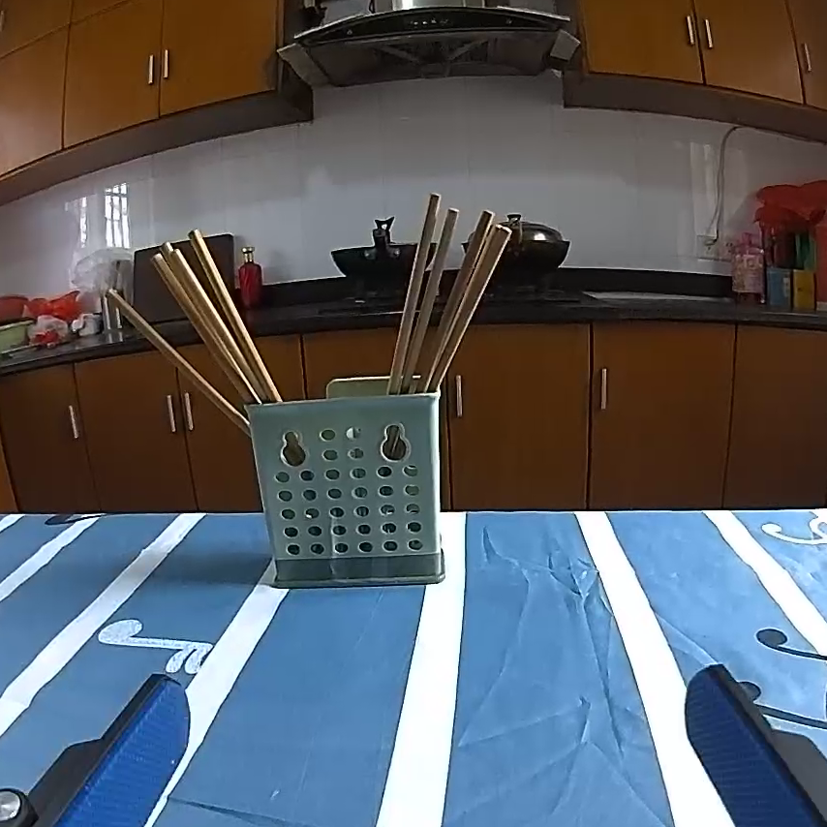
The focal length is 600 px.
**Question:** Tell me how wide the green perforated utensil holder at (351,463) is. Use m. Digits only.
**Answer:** 0.126

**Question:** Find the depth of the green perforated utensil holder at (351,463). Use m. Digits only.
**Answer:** 0.401

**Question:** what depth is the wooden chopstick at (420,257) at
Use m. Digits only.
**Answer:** 0.330

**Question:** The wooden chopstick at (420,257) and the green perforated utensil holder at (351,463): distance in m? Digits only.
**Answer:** 0.145

